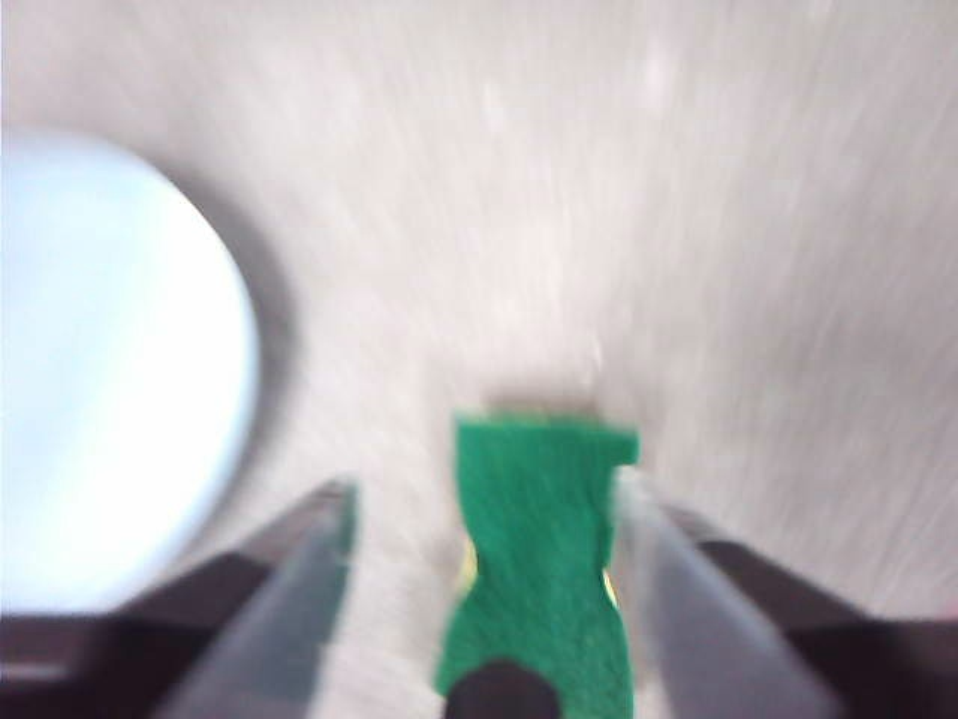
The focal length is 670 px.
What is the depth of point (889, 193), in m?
0.286
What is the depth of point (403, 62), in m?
0.323
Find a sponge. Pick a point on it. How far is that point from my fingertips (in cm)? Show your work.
Where the fingertips would meet: at (490, 487), depth ≈ 13.4 cm
Sponge: at (536, 610), depth ≈ 22.4 cm
Ahead = object depth − fingertip depth = 22.4 − 13.4 = 9.0 cm
Right of the fingertips ≈ 1.5 cm
Down from the fingertips ≈ 5.8 cm
Straight-line distance = √(ahead² + right² + down²) = √(9.0² + 1.5² + 5.8²) = 10.8 cm
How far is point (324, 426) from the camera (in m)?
0.283
